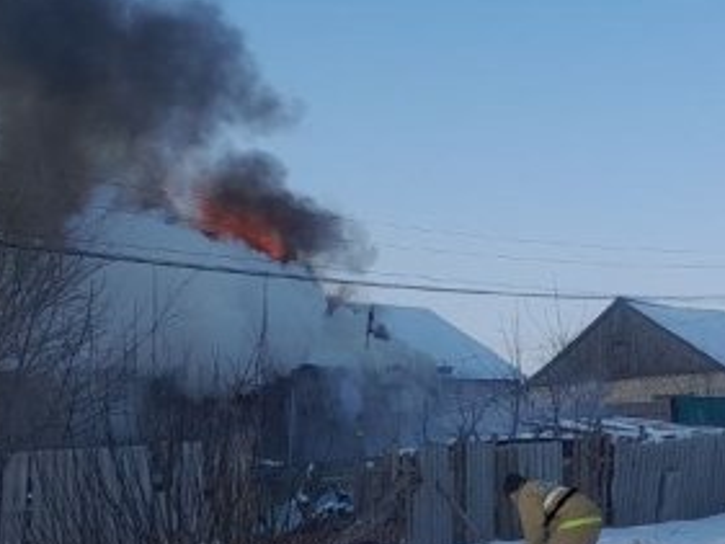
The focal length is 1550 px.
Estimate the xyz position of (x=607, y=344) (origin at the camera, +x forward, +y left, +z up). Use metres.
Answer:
(56.86, -8.97, -2.65)

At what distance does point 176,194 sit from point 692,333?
33.2m

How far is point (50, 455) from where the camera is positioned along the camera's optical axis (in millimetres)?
12541

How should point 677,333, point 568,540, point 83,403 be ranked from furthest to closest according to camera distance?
point 677,333 > point 83,403 > point 568,540

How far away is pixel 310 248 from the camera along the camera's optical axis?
28.7 m

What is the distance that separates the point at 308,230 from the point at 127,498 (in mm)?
16855

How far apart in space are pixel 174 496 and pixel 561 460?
7.51 m

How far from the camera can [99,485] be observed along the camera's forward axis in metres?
12.2

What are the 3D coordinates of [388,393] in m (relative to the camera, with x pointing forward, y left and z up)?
(26.01, -0.43, -2.03)

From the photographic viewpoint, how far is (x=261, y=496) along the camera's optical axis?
505 inches

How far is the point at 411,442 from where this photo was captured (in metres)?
25.5

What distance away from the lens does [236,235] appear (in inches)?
1074

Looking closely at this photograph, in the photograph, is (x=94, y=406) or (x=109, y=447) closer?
(x=109, y=447)

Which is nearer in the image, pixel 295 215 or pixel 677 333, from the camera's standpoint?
pixel 295 215

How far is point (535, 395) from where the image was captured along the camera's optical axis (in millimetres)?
44721

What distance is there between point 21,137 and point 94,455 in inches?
457

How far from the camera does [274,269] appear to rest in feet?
89.5

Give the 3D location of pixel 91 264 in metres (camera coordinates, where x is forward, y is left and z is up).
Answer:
(21.94, 3.84, 0.11)

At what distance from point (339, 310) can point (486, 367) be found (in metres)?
16.2

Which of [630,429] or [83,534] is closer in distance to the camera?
[83,534]

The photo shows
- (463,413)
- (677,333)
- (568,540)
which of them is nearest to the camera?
(568,540)

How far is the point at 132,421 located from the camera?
21.1 meters

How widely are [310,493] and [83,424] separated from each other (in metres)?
7.12
